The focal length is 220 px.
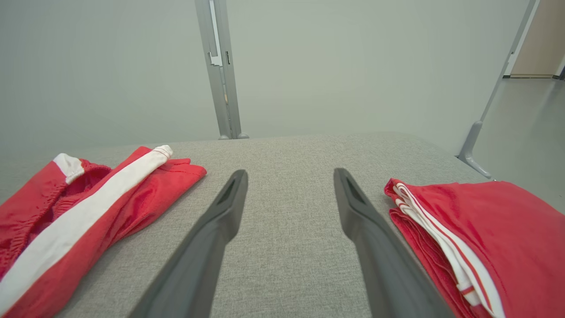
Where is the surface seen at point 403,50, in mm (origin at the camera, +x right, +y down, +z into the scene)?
(380, -334, 672)

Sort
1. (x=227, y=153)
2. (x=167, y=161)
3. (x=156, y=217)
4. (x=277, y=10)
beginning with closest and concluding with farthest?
(x=156, y=217), (x=167, y=161), (x=227, y=153), (x=277, y=10)

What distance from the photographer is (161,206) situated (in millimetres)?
250

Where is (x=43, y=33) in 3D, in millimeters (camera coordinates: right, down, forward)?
(-646, -337, 554)

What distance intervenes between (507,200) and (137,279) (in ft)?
1.28

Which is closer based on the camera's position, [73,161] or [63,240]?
[63,240]

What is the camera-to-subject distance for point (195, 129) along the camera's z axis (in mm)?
735

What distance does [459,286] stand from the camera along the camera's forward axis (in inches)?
6.56

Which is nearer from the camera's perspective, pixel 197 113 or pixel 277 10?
pixel 277 10

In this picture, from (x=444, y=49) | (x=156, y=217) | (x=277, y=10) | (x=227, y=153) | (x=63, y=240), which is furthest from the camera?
(x=444, y=49)

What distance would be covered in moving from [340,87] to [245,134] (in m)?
0.35

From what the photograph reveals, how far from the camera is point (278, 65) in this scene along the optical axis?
66.4 cm

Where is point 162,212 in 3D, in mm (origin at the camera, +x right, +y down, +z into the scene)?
(-138, 64, 254)

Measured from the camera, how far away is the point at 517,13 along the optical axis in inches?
25.12

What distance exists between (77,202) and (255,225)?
18.5cm

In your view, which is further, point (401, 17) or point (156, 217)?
point (401, 17)

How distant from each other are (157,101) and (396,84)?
774 mm

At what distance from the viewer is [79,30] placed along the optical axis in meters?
0.56

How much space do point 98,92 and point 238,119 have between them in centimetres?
42.5

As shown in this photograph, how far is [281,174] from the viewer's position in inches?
12.68

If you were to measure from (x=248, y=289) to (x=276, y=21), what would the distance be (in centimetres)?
64.9

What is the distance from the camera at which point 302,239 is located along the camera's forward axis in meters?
0.23

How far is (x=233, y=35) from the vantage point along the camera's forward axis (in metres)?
0.62
